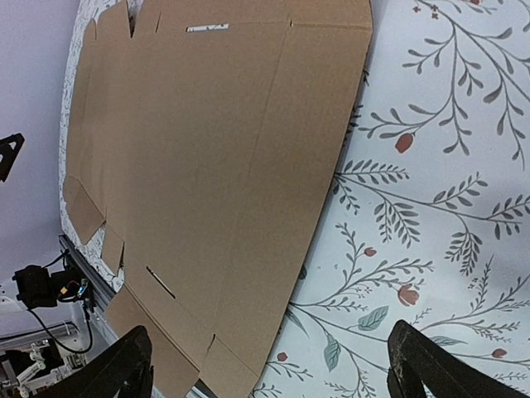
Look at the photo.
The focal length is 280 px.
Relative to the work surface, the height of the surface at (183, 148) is 0 cm.
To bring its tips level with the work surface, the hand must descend 8 cm.
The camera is 15 cm above the work surface.
